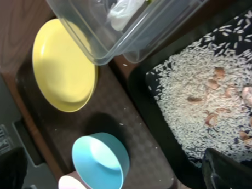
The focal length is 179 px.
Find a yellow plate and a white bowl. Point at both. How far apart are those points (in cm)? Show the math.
Yellow plate: at (64, 65), depth: about 37.5 cm
White bowl: at (73, 188), depth: about 44.4 cm
Offset across the image: about 29.6 cm
Depth offset = 44.4 - 37.5 = 6.9 cm
Total distance = sqrt(offset across the image^2 + depth offset^2) = sqrt(29.6^2 + 6.9^2) = 30.4 cm
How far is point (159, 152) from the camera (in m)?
0.299
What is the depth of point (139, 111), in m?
0.264
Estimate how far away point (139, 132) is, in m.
0.311
